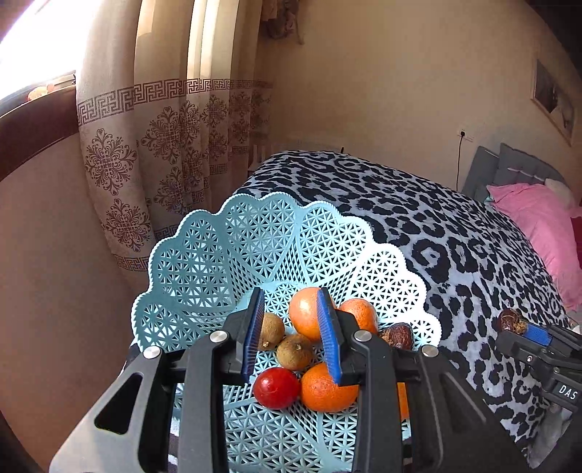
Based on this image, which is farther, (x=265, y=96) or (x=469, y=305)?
(x=265, y=96)

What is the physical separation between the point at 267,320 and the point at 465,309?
0.803ft

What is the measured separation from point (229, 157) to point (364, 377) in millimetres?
1130

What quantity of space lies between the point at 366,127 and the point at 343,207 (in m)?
1.408

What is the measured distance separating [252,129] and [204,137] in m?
0.785

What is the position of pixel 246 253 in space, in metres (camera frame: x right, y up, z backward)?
(-0.037, -0.012, -0.192)

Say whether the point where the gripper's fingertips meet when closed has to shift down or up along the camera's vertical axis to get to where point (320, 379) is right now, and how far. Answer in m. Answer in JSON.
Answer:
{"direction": "down", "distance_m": 0.051}

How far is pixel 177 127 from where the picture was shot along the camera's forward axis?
456 mm

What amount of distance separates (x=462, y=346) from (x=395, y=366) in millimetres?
195

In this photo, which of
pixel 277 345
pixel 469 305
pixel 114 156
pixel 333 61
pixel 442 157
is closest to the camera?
pixel 277 345

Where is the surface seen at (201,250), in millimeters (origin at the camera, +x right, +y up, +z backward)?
(-66, -9, -160)

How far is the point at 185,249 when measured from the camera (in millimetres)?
145

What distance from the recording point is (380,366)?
61 millimetres

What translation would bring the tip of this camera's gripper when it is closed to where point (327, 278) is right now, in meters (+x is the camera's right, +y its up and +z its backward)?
(0.037, -0.003, -0.080)

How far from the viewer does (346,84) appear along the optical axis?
1.244m

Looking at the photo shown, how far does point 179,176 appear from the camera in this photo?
1.733 ft

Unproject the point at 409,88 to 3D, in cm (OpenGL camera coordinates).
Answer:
(85.3, 106.1, -115.6)

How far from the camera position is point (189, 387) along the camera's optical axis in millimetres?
51

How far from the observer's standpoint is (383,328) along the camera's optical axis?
176 mm

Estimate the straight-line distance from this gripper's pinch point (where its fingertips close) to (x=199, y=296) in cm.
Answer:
6.8

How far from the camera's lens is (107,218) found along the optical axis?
40.0 cm

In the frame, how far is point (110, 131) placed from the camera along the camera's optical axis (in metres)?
0.290

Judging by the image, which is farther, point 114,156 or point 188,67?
point 188,67

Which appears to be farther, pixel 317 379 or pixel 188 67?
pixel 188 67

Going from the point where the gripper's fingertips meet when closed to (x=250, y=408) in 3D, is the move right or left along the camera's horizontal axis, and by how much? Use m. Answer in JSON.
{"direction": "left", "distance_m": 0.024}

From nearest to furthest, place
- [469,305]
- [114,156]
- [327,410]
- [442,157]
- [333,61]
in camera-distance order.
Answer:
[327,410]
[469,305]
[114,156]
[333,61]
[442,157]

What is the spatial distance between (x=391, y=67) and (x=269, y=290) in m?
1.692
